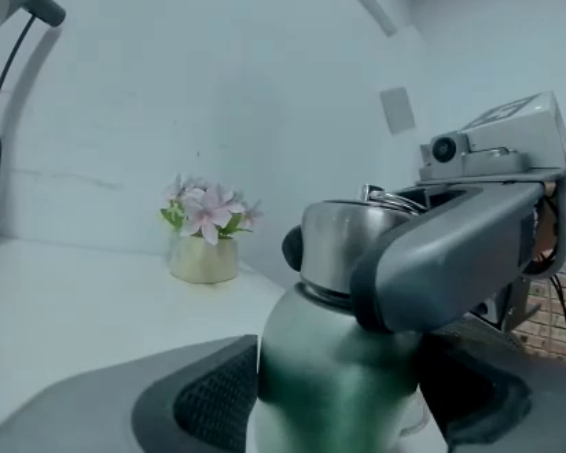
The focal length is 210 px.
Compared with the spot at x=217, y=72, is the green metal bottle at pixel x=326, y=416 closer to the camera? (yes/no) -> Yes
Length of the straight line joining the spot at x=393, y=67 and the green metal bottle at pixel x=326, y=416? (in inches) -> About 53.4 in
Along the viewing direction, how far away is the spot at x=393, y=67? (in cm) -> About 86.2 cm
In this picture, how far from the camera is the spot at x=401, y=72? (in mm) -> About 824 mm
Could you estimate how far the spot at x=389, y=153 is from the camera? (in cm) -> About 97.0 cm
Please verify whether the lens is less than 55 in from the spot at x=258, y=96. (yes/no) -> Yes
